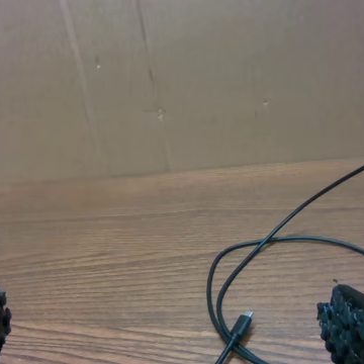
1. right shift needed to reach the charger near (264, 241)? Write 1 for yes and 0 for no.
1
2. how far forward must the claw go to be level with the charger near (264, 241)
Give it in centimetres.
~26.6 cm
